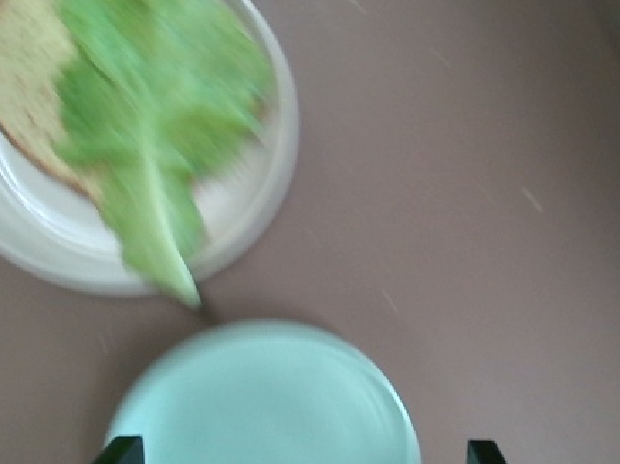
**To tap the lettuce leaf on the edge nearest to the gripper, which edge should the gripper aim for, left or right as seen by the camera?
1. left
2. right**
2

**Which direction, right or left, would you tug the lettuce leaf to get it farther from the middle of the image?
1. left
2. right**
1

